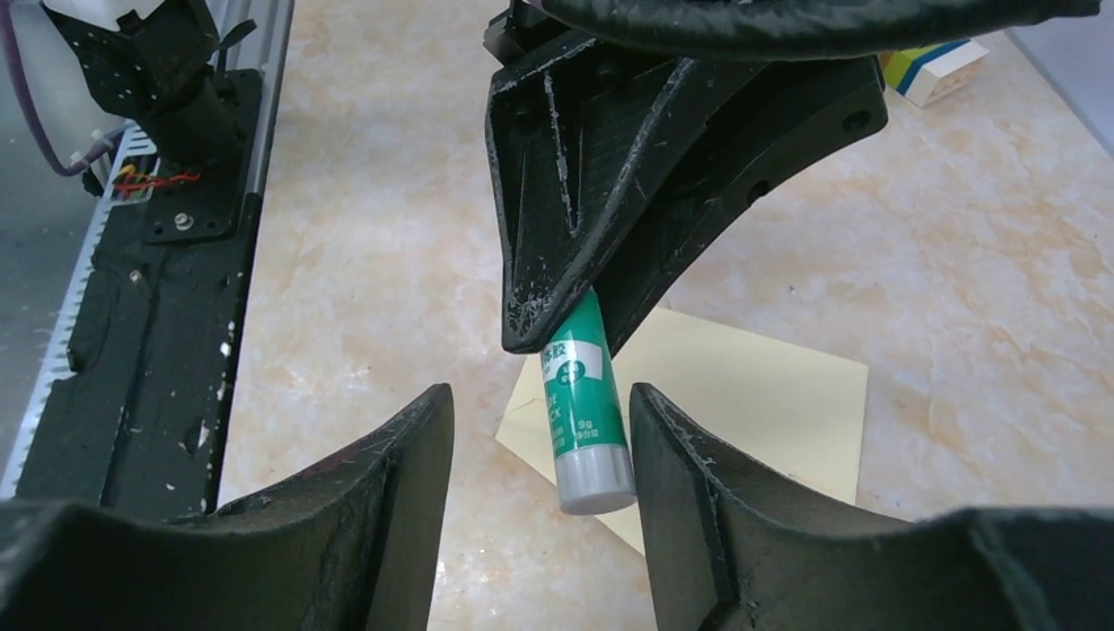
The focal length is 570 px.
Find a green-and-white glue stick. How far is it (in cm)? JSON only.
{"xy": [582, 393], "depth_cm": 14.3}
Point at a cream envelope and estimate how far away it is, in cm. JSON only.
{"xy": [775, 395], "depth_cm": 37.2}
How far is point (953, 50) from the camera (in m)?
0.49
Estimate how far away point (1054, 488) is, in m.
0.34
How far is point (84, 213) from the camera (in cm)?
45.7
